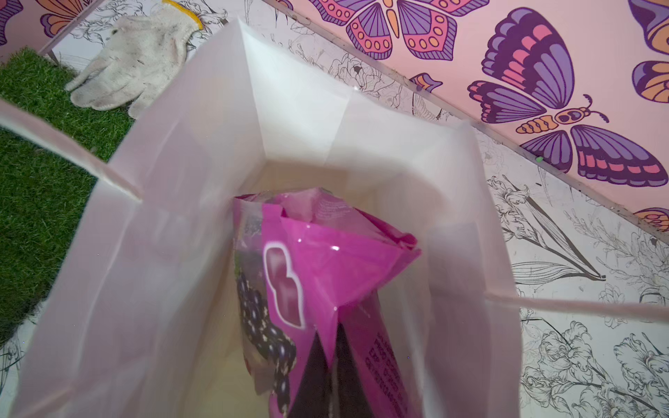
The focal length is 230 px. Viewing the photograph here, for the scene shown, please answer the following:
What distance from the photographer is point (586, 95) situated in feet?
1.108

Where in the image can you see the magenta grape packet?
[325, 261]

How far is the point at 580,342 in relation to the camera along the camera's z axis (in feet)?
1.203

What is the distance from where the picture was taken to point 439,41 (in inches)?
14.71

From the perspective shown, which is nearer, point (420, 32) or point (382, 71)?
point (420, 32)

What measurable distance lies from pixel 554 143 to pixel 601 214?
0.479 feet

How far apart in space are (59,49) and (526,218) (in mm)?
790

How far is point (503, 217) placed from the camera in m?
0.397

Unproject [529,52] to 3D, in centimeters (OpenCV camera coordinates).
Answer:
(28.3, -19.9, 33.0)

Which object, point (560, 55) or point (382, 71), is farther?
point (382, 71)

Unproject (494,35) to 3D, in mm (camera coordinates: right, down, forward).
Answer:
(235, -224, 333)

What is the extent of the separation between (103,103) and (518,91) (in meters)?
0.629

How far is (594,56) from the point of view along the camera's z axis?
301 mm

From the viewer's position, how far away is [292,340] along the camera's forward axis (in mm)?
88

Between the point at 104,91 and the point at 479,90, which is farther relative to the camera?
the point at 479,90

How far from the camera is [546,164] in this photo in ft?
1.477

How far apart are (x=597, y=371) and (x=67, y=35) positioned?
3.141 feet

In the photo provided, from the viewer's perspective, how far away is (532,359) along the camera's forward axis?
352mm
